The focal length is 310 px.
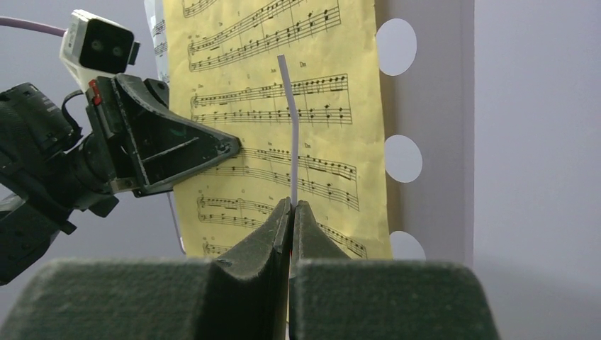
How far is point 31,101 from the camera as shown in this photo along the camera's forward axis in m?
0.27

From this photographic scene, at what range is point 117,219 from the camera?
67.4cm

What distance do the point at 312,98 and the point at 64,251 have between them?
70.0cm

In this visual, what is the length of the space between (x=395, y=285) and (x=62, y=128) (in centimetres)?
34.0

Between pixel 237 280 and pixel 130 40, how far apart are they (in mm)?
312

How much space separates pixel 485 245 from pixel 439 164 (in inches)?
15.96

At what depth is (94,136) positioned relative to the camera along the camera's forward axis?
0.25 meters

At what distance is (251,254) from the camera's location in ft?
0.27

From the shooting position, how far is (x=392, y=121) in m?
0.15

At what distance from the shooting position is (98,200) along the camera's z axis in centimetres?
29.8

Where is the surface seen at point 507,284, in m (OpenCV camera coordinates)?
(0.302, 0.174, 0.458)

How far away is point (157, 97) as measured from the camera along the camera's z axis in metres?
0.27

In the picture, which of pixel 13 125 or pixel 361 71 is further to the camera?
pixel 13 125

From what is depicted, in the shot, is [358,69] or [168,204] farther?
[168,204]

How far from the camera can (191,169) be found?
241mm

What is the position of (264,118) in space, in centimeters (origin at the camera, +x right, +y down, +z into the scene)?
(-2.9, -3.5, 21.3)

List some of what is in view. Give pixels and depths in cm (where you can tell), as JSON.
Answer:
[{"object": "thin white retainer wire", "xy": [295, 143]}, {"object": "perforated music desk", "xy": [425, 106], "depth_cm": 14.0}]

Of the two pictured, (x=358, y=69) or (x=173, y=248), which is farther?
(x=173, y=248)
